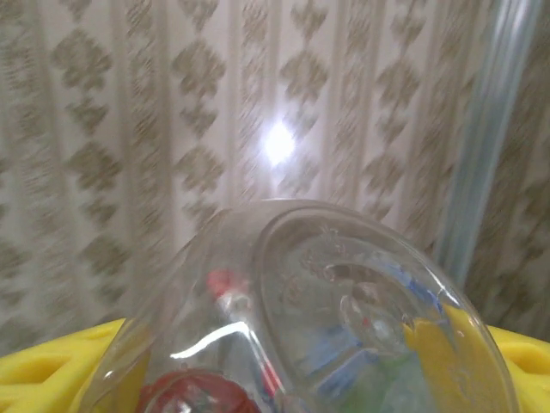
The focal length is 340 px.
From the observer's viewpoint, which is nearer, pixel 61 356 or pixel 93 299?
pixel 61 356

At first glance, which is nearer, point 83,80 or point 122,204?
point 83,80

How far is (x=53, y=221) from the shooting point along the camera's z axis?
468 mm

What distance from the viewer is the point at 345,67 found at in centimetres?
46.6

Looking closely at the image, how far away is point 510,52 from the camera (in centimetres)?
46.6

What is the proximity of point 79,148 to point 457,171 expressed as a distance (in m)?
0.568

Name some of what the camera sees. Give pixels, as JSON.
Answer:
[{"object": "clear bottle", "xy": [326, 301]}]

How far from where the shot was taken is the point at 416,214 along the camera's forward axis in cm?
56.5

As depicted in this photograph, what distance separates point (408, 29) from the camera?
46.3 centimetres

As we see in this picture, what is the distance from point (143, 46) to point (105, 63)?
0.053 meters

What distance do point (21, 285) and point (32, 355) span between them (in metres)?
0.538

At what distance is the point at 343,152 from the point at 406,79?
137 mm

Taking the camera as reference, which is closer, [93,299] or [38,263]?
[38,263]

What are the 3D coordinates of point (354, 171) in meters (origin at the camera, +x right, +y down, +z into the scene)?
(0.119, -0.053, 0.521)

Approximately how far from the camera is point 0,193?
0.444 m

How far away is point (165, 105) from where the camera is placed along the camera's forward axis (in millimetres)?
443

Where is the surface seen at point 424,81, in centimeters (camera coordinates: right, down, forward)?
(21.7, -18.4, 49.1)

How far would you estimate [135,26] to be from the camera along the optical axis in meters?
0.407
